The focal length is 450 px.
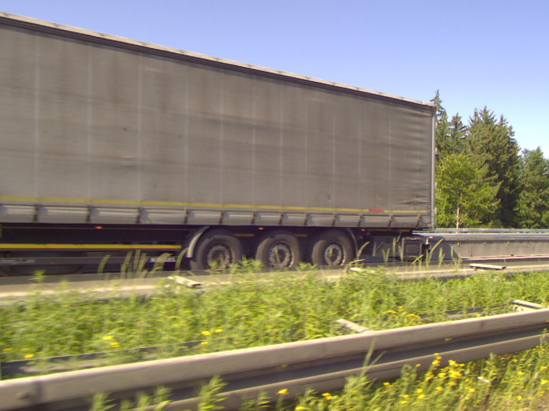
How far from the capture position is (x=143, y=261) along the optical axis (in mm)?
3179

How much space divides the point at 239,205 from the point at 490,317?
5720 mm

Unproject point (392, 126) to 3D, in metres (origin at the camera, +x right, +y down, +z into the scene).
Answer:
(2.71, -1.72, 10.38)

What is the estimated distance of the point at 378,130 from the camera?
1017 centimetres

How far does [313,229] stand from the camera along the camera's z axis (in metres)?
9.54

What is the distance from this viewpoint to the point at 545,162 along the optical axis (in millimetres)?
68872

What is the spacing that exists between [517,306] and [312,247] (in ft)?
18.3

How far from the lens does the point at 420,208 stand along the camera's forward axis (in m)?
10.8

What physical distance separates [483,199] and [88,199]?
2459 cm

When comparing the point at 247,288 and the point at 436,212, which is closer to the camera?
the point at 247,288

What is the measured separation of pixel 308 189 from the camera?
916 centimetres

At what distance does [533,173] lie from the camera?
68.6 meters

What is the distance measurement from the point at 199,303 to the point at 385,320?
4.45 ft

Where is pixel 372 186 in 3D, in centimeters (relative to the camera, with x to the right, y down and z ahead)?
(217, -41, 1003)

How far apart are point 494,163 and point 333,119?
67.2 m

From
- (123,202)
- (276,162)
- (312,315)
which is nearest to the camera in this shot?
(312,315)

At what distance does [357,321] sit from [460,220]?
30.7 ft

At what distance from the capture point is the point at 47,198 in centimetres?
690

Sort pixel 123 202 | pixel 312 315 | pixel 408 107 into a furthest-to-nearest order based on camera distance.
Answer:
1. pixel 408 107
2. pixel 123 202
3. pixel 312 315

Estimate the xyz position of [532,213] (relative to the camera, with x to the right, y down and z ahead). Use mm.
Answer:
(39273, 1134, 68652)

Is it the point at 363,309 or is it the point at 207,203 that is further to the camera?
the point at 207,203

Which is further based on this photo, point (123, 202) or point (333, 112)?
point (333, 112)

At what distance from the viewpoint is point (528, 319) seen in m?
3.42
